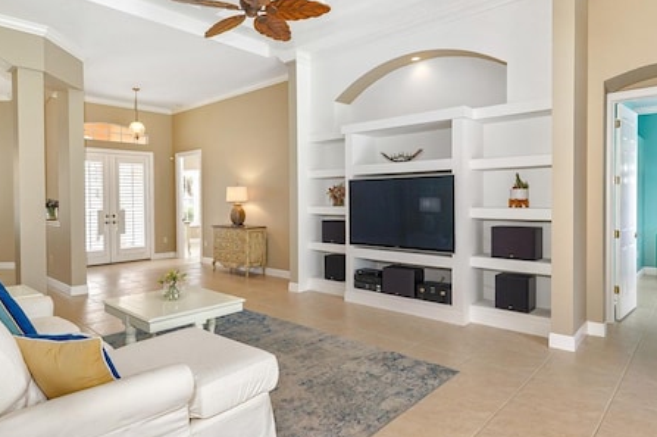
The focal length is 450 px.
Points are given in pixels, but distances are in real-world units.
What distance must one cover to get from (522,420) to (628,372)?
4.29ft

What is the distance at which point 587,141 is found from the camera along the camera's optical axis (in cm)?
436

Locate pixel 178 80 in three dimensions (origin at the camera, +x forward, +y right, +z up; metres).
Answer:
(7.24, -2.49, 2.28)

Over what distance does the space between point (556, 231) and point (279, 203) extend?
173 inches

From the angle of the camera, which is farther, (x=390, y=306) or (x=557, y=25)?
(x=390, y=306)

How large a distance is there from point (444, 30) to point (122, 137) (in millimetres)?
6735

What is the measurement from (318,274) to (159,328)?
3343mm

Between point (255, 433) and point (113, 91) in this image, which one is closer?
point (255, 433)

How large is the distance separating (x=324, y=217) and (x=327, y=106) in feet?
5.01

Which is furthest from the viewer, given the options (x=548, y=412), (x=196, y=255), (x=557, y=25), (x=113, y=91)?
(x=196, y=255)

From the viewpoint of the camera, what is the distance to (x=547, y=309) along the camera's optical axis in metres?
4.66

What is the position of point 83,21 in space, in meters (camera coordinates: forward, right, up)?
(4.70, -2.69, 2.15)

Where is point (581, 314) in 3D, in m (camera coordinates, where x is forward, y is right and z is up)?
(4.30, 2.26, -0.86)

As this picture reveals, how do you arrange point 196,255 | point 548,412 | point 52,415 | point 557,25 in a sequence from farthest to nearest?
point 196,255 > point 557,25 > point 548,412 > point 52,415

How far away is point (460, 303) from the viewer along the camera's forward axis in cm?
473

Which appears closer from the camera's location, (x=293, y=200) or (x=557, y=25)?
(x=557, y=25)

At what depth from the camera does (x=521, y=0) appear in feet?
14.5

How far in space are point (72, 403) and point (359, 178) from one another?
14.3 ft

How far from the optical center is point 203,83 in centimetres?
747

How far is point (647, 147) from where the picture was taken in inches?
307

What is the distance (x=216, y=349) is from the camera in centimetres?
248

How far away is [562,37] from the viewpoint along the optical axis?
398cm

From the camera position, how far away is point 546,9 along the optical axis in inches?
169
